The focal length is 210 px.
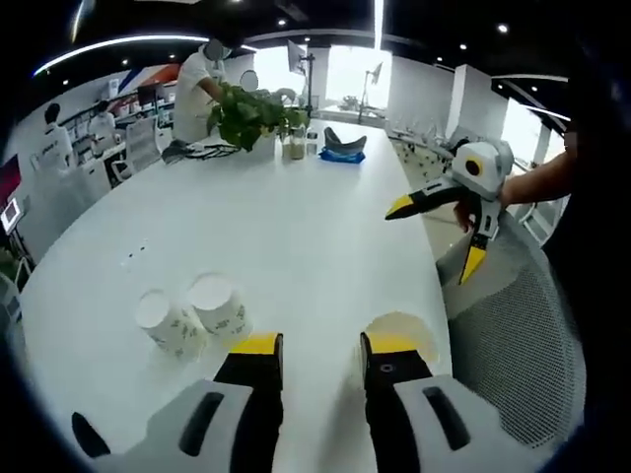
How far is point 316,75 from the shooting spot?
434.5 centimetres

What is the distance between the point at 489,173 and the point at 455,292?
0.24 m

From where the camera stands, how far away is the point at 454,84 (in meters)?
3.32

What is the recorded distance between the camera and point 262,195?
0.52 m

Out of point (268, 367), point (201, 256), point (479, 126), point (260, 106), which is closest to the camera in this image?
point (268, 367)

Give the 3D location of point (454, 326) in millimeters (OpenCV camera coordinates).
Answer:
(264, 180, 321)

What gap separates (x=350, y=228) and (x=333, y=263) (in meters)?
0.11

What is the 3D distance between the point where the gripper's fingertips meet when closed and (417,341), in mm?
97

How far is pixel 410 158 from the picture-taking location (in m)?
3.88

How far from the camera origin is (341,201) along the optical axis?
20.62 inches

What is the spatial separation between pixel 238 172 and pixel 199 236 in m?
0.33

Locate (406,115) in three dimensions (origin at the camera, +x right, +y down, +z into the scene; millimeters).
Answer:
(2268, -3131, 4468)

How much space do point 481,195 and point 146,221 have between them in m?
0.71

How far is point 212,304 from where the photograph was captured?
181 mm

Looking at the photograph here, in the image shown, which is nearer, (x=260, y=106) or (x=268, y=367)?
(x=268, y=367)

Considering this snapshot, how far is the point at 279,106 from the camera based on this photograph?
0.62 m

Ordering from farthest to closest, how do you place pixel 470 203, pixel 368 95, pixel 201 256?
pixel 368 95, pixel 201 256, pixel 470 203

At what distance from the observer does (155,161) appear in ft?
5.51

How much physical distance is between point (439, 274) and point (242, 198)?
49.5 centimetres

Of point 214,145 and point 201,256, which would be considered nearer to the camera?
point 201,256

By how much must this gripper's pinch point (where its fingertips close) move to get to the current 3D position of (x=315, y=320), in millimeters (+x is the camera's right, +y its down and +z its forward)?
(-4, 65, 143)

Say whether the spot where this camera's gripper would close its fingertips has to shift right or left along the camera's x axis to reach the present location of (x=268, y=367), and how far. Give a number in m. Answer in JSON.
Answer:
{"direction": "left", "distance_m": 0.020}

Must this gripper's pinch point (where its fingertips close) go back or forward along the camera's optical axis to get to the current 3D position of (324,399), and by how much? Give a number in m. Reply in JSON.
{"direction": "forward", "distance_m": 0.058}

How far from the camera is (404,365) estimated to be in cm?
6.9

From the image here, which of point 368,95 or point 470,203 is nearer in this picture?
point 470,203

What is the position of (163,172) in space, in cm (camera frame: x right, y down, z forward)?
(-66.1, -26.4, 66.9)

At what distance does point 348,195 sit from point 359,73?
5.50m
